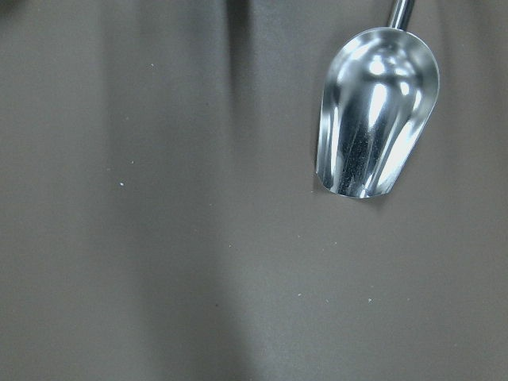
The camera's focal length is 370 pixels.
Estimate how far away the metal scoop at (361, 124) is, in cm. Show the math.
Actual span ≈ 15.0 cm
Edge pixels: (329, 191), (408, 32)
Span in pixels = √((408 − 329)² + (191 − 32)²) = 178 px
Depth = focal length × actual span / span in pixels = 370 × 15.0 / 178 = 31.2 cm
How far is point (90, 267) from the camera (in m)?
0.350
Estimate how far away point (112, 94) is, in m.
0.351
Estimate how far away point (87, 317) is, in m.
0.349
